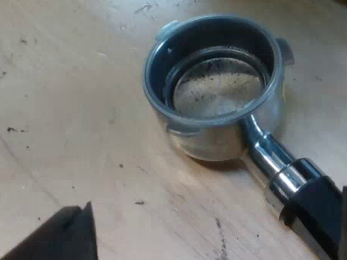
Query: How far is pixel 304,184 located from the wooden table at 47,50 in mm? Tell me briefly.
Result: 161 mm
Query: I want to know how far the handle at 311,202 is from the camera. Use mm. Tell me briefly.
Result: Looks like 174 mm.
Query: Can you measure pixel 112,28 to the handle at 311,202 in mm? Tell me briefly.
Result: ~152 mm
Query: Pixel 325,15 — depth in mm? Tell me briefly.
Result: Roughly 251 mm from the viewpoint.
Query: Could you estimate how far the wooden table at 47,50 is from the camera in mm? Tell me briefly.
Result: The camera is 263 mm from the wooden table at 47,50.
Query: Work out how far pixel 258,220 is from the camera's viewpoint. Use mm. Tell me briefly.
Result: 198 mm from the camera.
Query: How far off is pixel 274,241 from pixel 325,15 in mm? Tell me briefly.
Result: They're about 131 mm apart.
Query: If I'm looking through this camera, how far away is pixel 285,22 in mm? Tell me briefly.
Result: It's roughly 252 mm from the lens.
